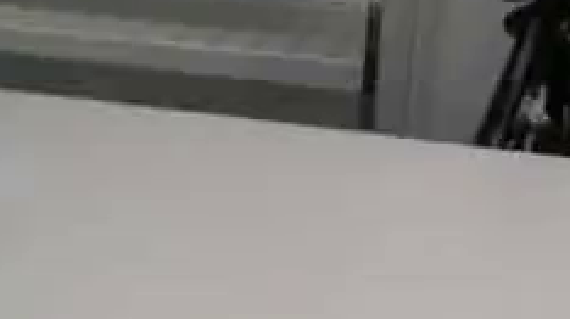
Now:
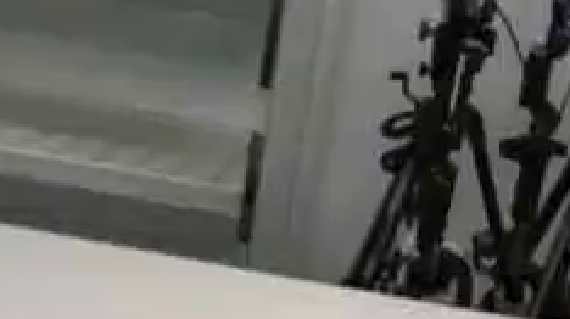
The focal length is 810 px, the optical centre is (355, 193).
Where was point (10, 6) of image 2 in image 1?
out of view
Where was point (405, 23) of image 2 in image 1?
out of view
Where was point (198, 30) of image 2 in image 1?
out of view
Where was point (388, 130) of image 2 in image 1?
out of view
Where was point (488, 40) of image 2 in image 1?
out of view
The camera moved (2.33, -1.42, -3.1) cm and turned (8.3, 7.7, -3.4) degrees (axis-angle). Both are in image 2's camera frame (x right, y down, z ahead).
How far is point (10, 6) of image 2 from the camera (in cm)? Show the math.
In image 1: out of view, so can't triangulate
Depth ≈ 146.7 cm
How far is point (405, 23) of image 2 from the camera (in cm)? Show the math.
In image 1: out of view, so can't triangulate
Depth ≈ 159.5 cm
